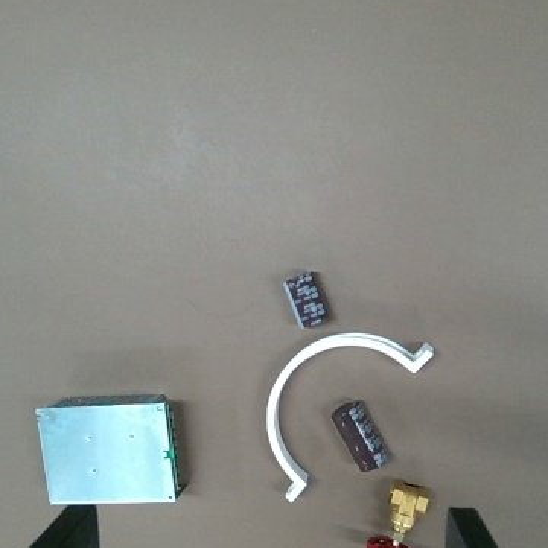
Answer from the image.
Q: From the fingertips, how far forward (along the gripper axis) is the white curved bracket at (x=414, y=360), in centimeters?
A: Still 37cm.
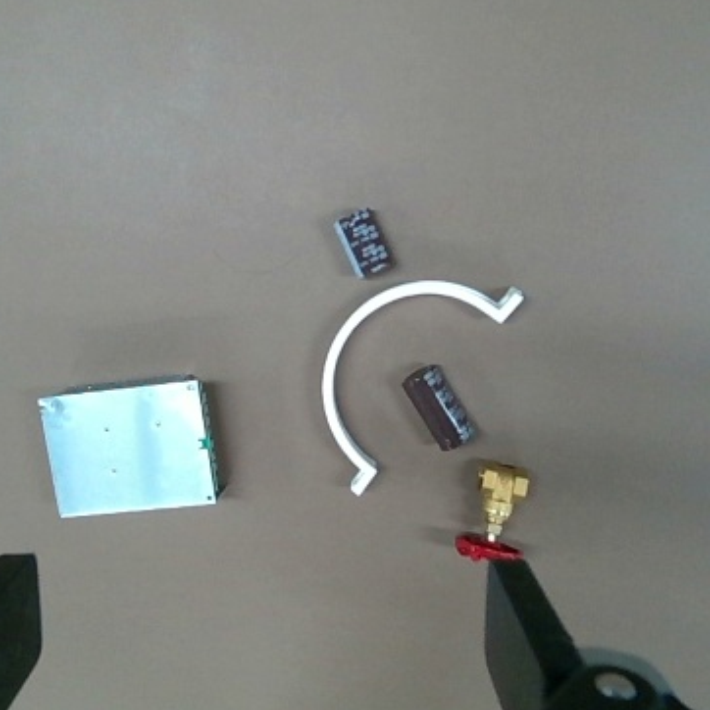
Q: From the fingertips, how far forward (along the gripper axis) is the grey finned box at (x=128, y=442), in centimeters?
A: Still 42cm.
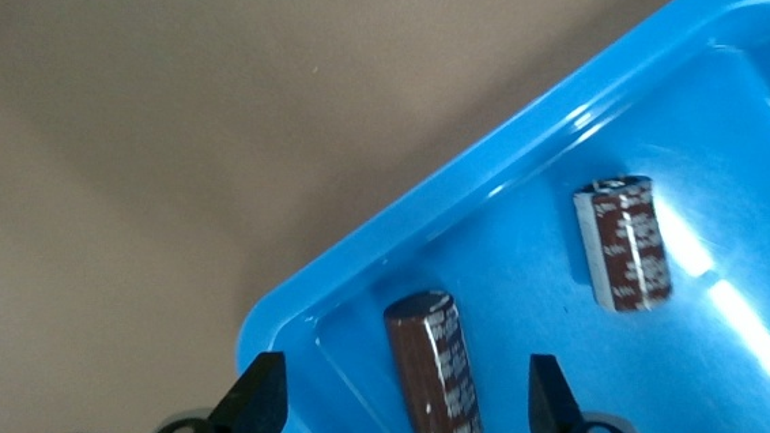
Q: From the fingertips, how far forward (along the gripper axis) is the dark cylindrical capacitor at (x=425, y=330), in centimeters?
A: Still 4cm.
